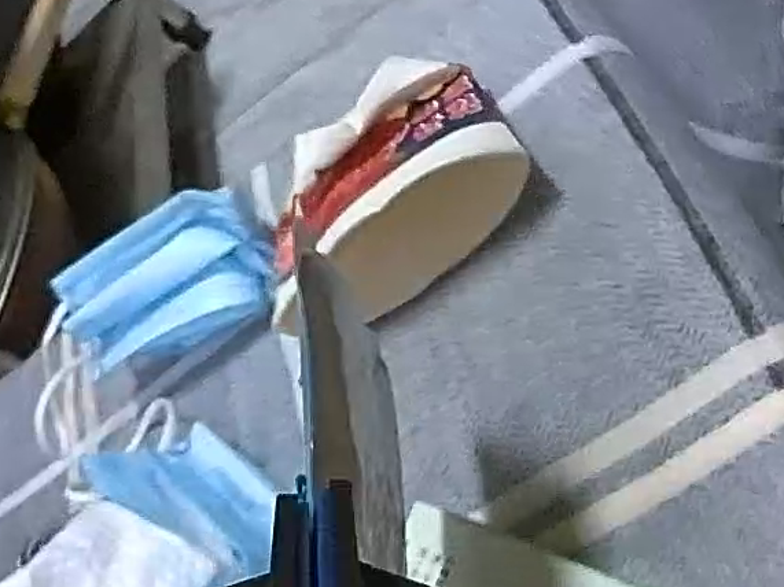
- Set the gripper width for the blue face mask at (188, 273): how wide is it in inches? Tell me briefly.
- The physical width of the blue face mask at (188, 273) comes out to 2.0 in.
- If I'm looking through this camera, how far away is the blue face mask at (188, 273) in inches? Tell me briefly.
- From the viewpoint of this photo, the blue face mask at (188, 273) is 11.8 in away.
